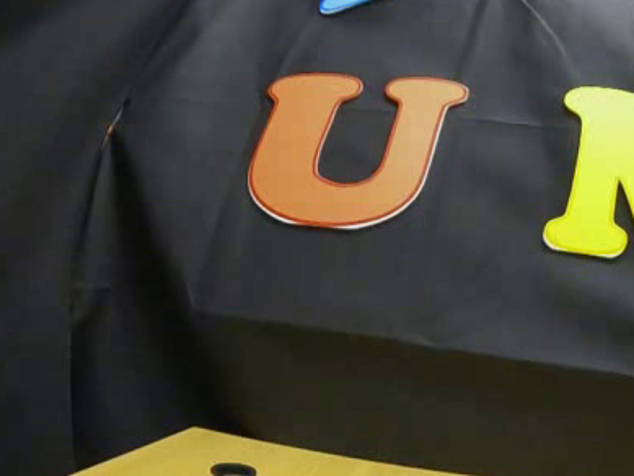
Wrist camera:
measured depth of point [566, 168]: 25.0 inches
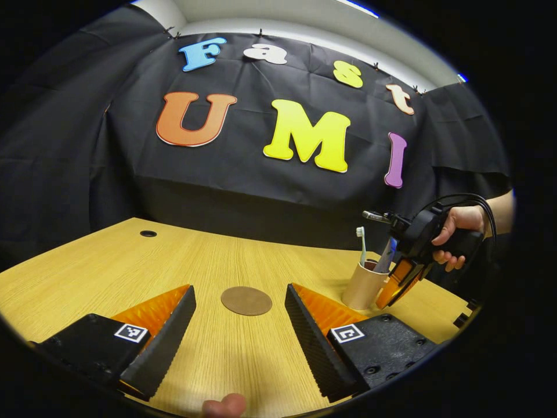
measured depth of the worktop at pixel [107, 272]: 7.9 inches
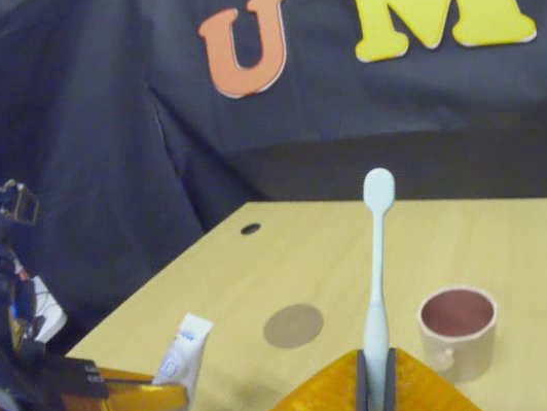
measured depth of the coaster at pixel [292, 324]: 18.9 inches
